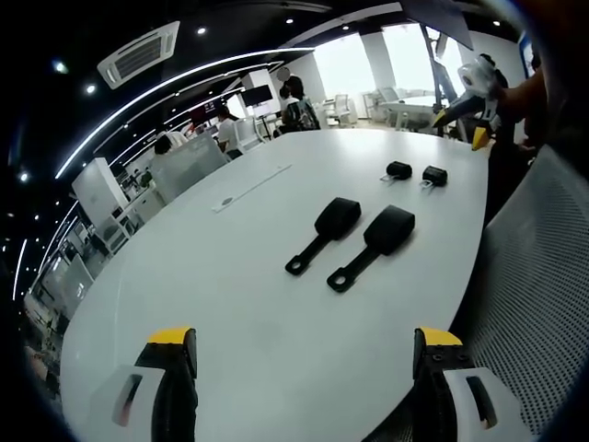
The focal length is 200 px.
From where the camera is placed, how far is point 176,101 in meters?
3.747

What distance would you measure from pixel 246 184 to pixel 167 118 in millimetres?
6019

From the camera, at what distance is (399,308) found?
0.190m

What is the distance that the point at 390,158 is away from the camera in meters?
0.456

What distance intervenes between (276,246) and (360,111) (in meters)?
4.302

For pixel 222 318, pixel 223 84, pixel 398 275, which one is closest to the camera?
pixel 398 275

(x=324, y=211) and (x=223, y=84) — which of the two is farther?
(x=223, y=84)

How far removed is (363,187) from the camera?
387 millimetres

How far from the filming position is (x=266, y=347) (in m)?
0.201

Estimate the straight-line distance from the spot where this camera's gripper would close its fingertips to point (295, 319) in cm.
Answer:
11.3

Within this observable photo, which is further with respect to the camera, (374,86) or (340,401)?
(374,86)

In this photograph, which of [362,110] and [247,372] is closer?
[247,372]

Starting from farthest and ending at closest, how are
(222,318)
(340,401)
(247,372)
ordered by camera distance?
(222,318) → (247,372) → (340,401)

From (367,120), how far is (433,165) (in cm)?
389.9

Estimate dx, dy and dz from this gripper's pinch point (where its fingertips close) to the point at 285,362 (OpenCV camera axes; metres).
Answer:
(-0.024, 0.081, 0.066)

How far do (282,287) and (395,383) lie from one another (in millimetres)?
189

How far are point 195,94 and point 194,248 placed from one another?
6.359 m

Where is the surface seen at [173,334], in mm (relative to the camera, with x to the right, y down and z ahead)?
(-70, 53, 78)

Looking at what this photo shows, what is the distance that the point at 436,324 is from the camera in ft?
0.519

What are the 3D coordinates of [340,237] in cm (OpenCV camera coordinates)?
(5.4, 0.2, 29.4)

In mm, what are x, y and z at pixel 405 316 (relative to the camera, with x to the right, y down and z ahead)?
(111, 88, 180)

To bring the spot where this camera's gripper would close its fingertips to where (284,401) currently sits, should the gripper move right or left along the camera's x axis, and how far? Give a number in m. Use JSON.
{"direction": "left", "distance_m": 0.023}

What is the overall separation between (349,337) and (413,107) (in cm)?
200.5

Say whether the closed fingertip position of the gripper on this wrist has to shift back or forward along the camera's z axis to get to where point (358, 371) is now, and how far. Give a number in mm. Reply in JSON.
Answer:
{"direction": "forward", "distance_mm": 39}

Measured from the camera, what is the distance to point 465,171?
328 mm

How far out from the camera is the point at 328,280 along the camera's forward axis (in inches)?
9.67

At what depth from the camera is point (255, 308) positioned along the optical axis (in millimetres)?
247
